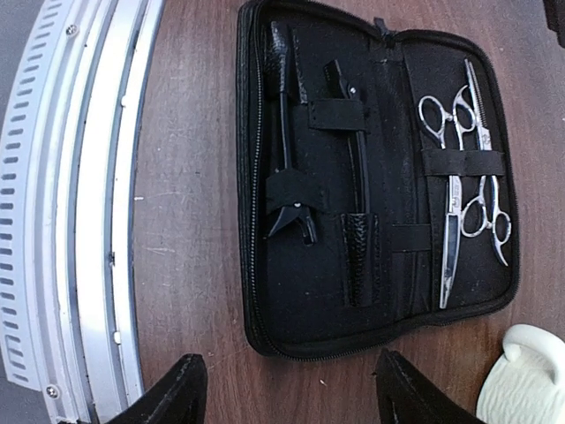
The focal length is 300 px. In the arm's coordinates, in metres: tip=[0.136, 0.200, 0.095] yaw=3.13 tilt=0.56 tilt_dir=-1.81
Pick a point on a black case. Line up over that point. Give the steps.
Black case: at (311, 309)
Going straight down, the gripper lands at: (276, 330)
Error right in the image ≈ 0.019 m
Error up in the image ≈ 0.009 m
Image right, in the arm's axes = (cos(yaw), sin(yaw)) = (cos(3.13), sin(3.13)) = (-1.000, 0.012)
Image up, in the arm's axes = (-sin(yaw), cos(yaw)) = (-0.012, -1.000)
Move = error right × image right + error up × image up = 0.019 × (-1.000, 0.012) + 0.009 × (-0.012, -1.000) = (-0.019, -0.009) m
New position = tip + move = (0.136, 0.200) + (-0.019, -0.009) = (0.117, 0.191) m
Length of the move = √((-0.019)² + (-0.009)²) = 0.021 m
Lined up before moving (within 0.02 m)? 0.021 ≥ 0.02, so no
